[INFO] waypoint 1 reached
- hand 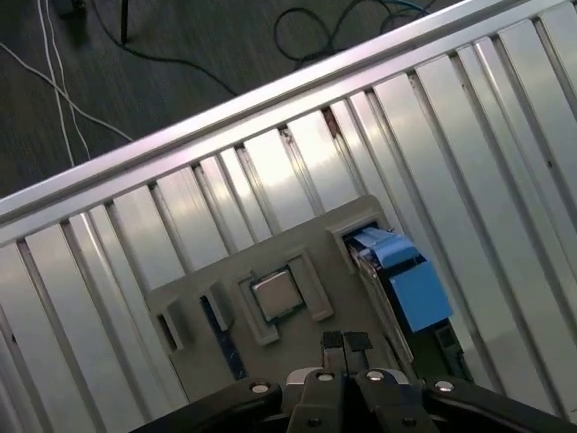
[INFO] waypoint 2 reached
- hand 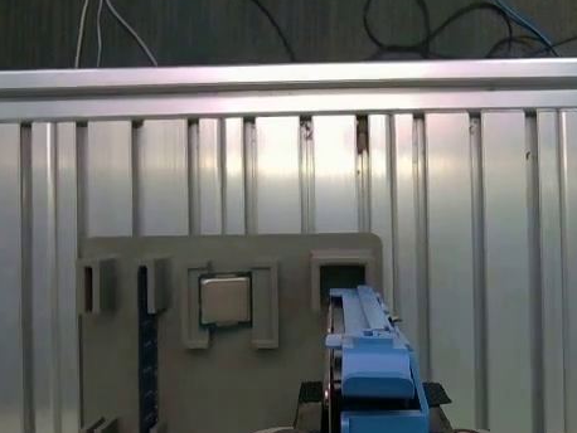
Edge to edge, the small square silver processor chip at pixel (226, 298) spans 3 cm.
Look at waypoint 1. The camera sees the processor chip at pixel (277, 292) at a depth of 31 cm.
